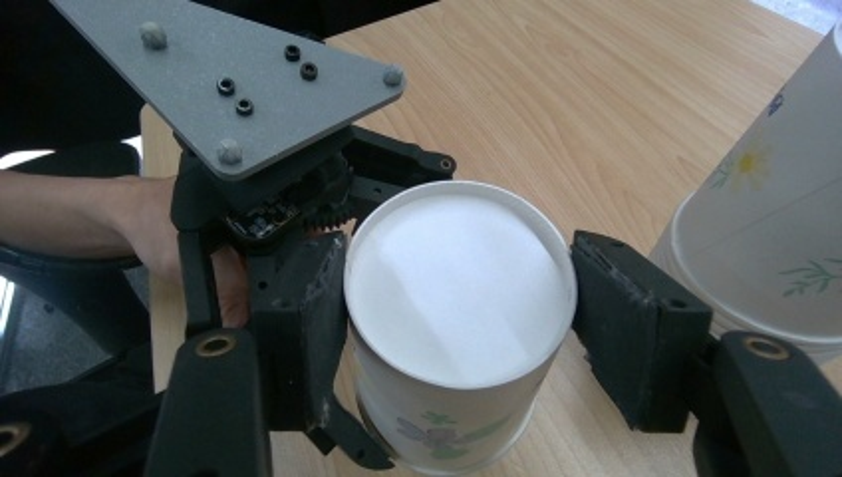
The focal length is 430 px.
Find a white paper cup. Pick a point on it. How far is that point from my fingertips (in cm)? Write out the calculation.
Where the fingertips would meet: pixel (454, 263), depth ≈ 11.2 cm
White paper cup: pixel (459, 279), depth ≈ 9.3 cm
Ahead = object depth - fingertip depth = 9.3 - 11.2 = -1.9 cm
Right of the fingertips ≈ 0.0 cm
Down from the fingertips ≈ 0.2 cm
Total distance = √(ahead² + right² + down²) = √((-1.9)² + 0.0² + 0.2²) = 1.9 cm
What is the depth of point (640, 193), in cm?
30.3
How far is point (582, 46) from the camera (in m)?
0.414
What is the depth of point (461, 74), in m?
0.409
